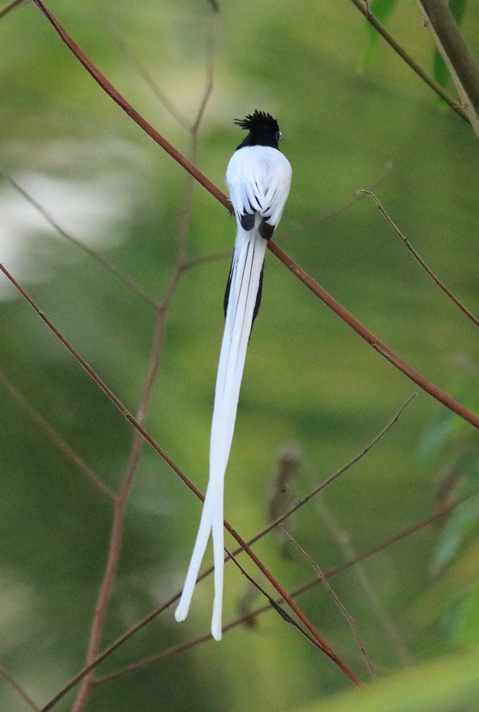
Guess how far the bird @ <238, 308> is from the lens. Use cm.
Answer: Looks like 95.5 cm.
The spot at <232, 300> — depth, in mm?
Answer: I'd estimate 963 mm.
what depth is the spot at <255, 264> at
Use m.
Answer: Somewhere near 0.987 m.
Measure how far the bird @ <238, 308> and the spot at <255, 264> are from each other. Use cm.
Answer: Close to 5.0 cm.
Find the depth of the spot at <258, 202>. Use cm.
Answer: Around 102.5 cm.
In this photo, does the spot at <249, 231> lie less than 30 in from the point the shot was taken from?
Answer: no
